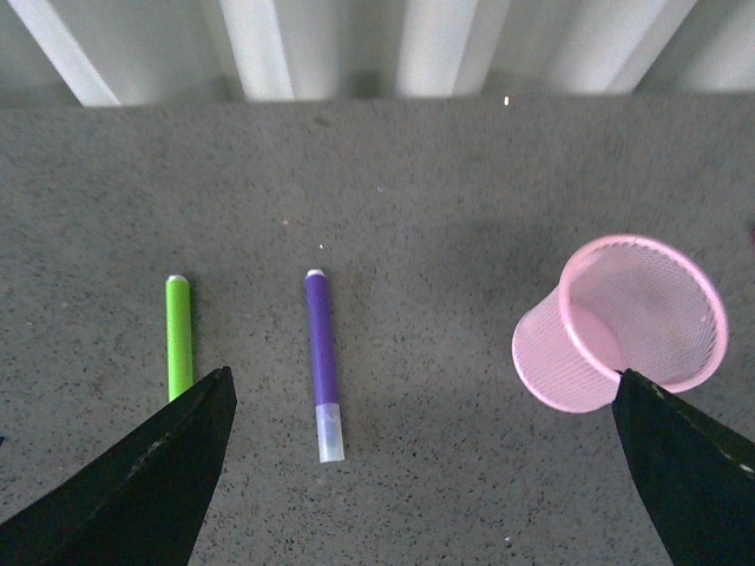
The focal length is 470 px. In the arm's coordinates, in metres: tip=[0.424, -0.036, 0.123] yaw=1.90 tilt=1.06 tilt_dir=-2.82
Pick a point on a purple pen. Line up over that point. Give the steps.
Purple pen: pixel (319, 301)
Where the gripper would land: (379, 504)
Gap right in the image ≈ -0.044 m
Gap up in the image ≈ 0.130 m
Image right, in the arm's axes = (cos(yaw), sin(yaw)) = (cos(1.90), sin(1.90)) = (-0.323, 0.946)
Image up, in the arm's axes = (-sin(yaw), cos(yaw)) = (-0.946, -0.323)
Move = gap right · image right + gap up · image up = -0.044 · (-0.323, 0.946) + 0.130 · (-0.946, -0.323) = (-0.109, -0.084) m
Goal = tip + move = (0.424, -0.036) + (-0.109, -0.084) = (0.315, -0.120) m
Length of the move = √((-0.109)² + (-0.084)²) = 0.138 m
Lined up before the move (within 0.02 m)? 0.138 ≥ 0.02, so no
